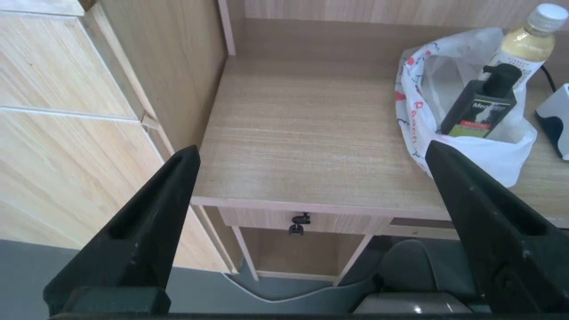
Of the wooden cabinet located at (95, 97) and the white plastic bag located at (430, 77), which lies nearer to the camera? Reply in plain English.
That would be the wooden cabinet.
